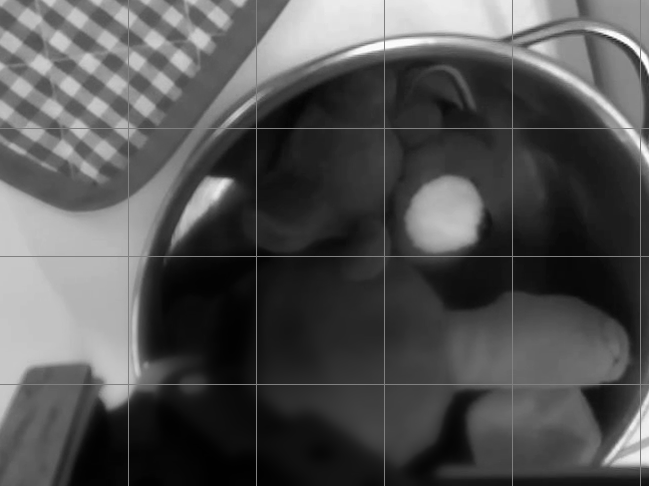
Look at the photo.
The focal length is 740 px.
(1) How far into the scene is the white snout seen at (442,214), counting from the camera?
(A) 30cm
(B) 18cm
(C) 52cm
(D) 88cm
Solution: (B)
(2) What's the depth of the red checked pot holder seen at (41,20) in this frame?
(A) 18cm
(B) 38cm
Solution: (A)
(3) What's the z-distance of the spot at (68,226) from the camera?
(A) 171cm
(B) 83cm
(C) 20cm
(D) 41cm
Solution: (C)
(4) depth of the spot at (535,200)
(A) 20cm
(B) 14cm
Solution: (A)
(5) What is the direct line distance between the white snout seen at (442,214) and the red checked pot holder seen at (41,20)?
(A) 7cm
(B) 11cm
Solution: (B)
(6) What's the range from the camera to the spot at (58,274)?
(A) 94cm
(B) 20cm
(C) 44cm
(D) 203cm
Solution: (B)
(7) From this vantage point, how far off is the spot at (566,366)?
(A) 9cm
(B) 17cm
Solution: (B)
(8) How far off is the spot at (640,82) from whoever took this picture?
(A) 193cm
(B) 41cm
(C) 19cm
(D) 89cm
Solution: (C)
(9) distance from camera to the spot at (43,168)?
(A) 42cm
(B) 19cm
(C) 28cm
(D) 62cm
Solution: (B)
